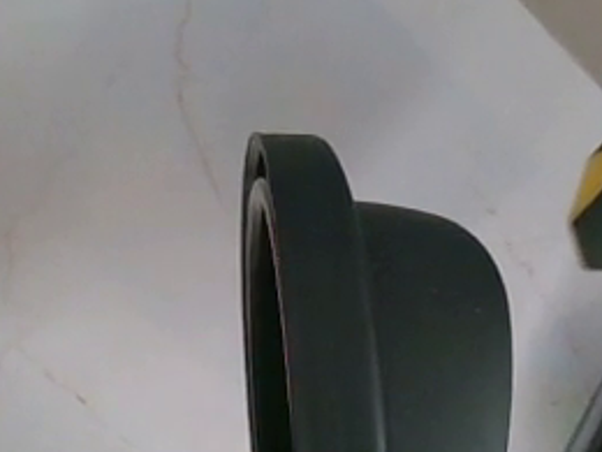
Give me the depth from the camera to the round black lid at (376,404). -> about 79 millimetres
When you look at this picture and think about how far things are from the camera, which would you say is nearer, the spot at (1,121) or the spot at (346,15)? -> the spot at (1,121)
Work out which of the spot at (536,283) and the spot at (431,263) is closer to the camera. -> the spot at (431,263)
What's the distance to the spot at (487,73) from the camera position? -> about 594 millimetres
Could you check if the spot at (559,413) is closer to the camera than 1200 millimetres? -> yes
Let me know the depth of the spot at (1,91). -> about 415 millimetres
